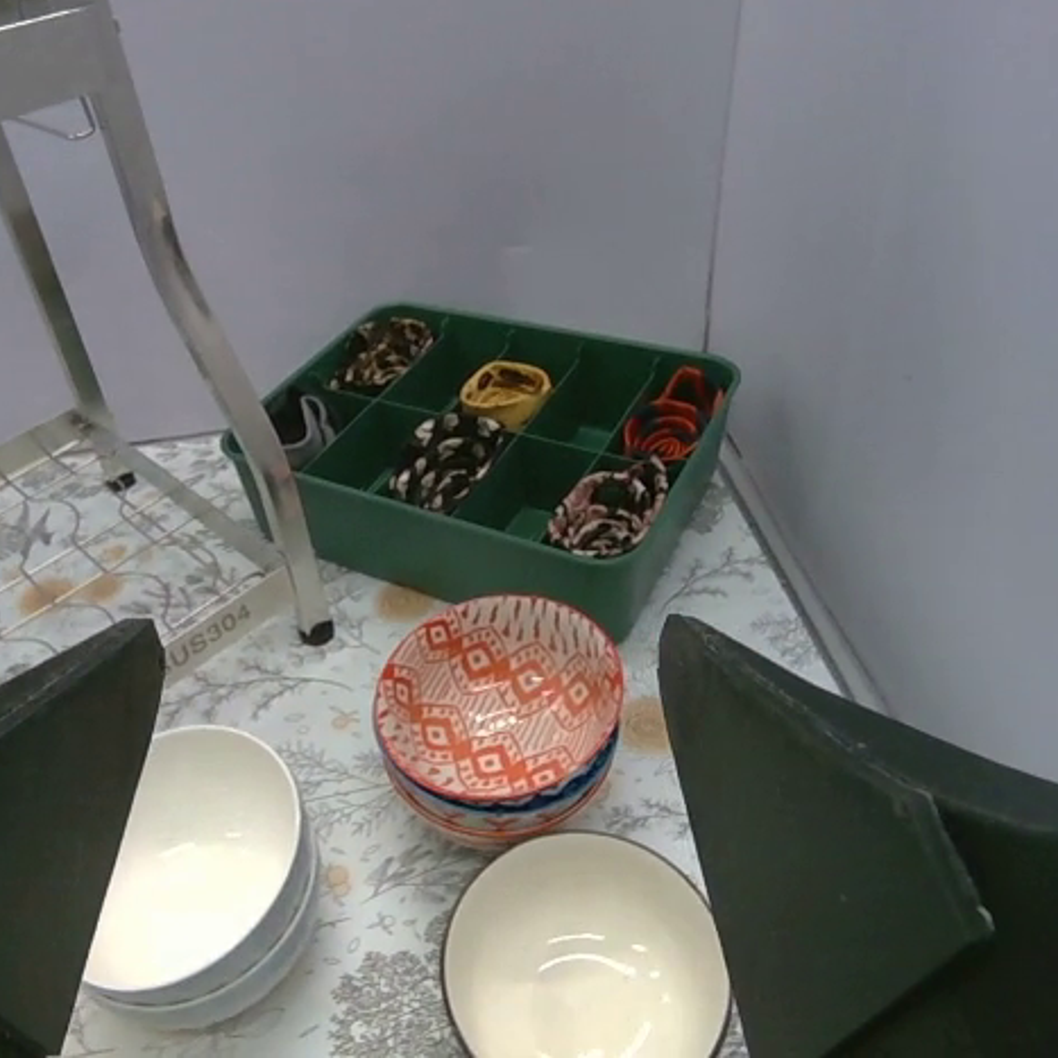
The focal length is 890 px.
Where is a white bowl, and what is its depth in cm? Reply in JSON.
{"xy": [216, 864], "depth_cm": 41.5}
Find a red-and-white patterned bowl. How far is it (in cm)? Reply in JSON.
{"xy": [497, 696], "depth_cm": 46.6}
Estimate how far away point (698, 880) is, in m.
0.427
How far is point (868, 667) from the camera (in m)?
0.537
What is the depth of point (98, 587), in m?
0.642
